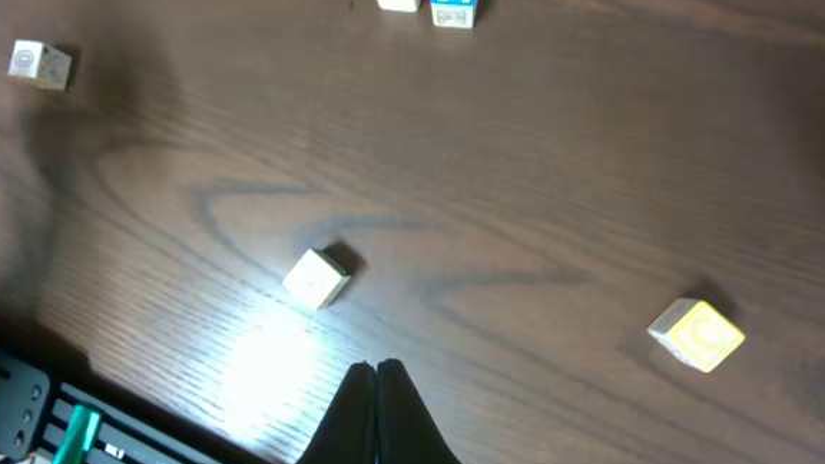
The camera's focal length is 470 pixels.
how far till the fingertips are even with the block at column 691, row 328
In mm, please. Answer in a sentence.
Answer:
Only counting the approach direction, the block at column 691, row 328 is forward of the fingertip plane by 145 mm.
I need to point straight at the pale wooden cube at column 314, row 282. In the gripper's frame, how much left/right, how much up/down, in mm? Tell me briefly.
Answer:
Move the gripper 38 mm left and 94 mm down.
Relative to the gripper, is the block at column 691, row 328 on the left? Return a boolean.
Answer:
False
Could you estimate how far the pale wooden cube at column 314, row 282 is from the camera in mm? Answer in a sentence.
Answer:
The distance from the camera to the pale wooden cube at column 314, row 282 comes out to 313 mm.
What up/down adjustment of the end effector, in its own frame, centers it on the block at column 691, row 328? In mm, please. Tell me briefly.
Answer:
Move the gripper 92 mm down.
